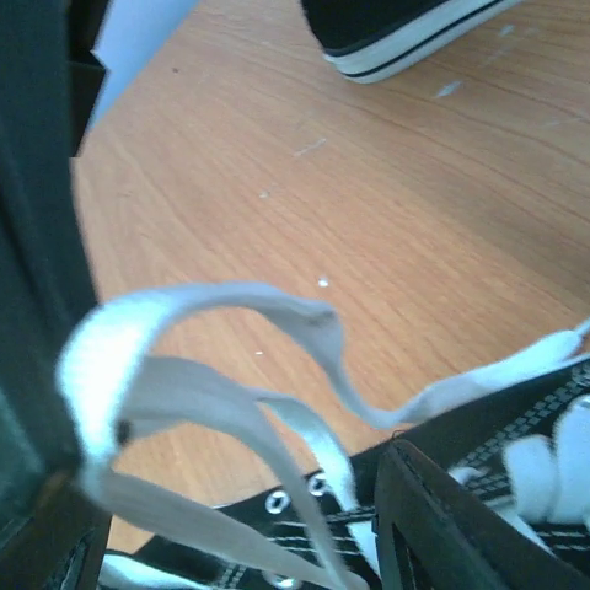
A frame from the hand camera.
Depth aside, aligning with the shoe seen at (371,39) needs a move of 6.8 centimeters to the right and 8.4 centimeters up.
Measured along the approach axis, the fingertips are short of the shoe seen at (371,39) by 23.6 centimeters.
